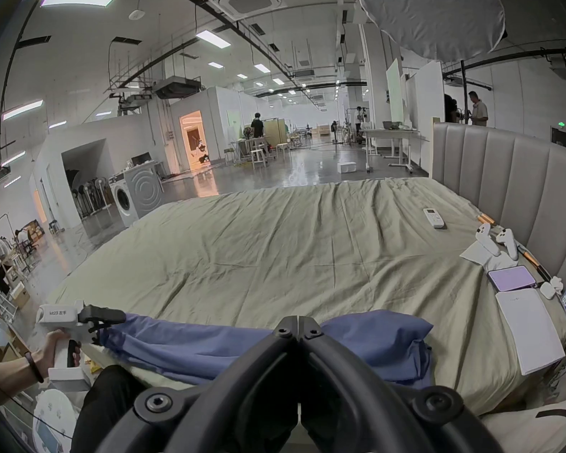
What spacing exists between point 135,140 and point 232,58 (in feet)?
15.83

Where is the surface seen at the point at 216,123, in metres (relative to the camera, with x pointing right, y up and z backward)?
(-2.519, 3.795, -6.682)

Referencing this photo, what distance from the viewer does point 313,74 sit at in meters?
6.49

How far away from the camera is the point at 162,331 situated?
36.0cm

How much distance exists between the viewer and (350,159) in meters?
4.34

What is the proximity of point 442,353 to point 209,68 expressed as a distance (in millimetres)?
9493

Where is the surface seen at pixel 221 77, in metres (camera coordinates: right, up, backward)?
(-2.582, 5.953, -6.514)

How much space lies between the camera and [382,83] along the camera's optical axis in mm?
4390

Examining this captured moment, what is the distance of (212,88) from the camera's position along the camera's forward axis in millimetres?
6110

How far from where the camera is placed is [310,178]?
3336 mm

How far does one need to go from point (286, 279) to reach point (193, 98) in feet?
27.89

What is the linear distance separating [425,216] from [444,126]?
0.61 metres

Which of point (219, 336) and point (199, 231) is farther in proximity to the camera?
point (199, 231)

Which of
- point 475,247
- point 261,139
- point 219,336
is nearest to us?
point 219,336

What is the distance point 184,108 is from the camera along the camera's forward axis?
259.01 inches

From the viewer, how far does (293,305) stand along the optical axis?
15.94 inches

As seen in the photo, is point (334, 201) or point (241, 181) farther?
point (241, 181)

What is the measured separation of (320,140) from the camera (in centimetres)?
681.1

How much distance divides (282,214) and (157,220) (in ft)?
2.67

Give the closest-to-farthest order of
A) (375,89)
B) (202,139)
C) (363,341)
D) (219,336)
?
1. (363,341)
2. (219,336)
3. (375,89)
4. (202,139)

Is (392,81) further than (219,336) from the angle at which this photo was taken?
Yes

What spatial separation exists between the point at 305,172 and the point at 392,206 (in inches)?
129.96

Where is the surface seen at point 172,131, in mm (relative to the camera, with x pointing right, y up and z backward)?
(-4541, 3852, -6949)
